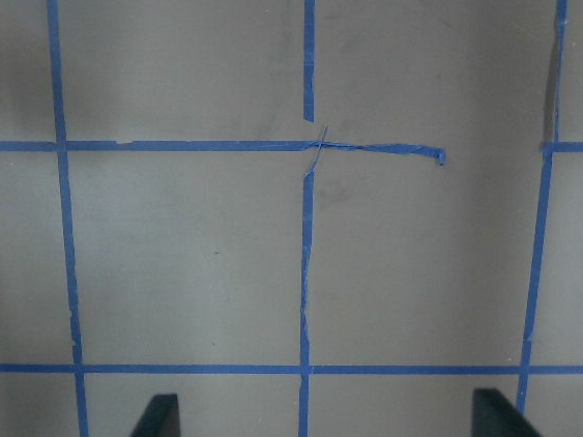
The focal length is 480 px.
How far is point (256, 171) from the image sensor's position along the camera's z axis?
48.0 centimetres

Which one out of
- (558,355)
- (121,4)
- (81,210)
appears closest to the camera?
(121,4)

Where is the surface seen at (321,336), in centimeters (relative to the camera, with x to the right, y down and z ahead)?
(3.2, 12.5, 51.0)

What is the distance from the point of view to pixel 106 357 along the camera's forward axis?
512 mm

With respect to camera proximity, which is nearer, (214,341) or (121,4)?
(121,4)

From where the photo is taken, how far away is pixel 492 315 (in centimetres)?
50.8

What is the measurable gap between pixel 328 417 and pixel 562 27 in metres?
0.460

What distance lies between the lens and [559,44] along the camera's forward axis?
0.462m

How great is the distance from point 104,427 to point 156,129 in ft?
1.091

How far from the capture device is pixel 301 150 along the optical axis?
47.7cm

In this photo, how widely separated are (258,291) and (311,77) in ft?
0.728

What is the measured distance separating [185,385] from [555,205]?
1.411 feet

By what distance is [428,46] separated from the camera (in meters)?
0.461

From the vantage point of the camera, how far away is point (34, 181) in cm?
47.9

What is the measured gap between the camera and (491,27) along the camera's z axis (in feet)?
1.506

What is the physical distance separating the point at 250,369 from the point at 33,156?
12.23 inches

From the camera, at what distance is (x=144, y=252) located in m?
0.493

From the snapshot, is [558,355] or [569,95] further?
[558,355]

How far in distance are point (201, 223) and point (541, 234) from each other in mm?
347

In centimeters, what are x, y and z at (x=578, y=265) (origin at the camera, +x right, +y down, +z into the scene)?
(29.7, 4.9, 49.9)

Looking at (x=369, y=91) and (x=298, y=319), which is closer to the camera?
(x=369, y=91)

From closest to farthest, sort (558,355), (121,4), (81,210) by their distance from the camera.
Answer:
(121,4)
(81,210)
(558,355)

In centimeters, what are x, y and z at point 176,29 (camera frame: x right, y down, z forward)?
(-10.9, -17.8, 45.7)
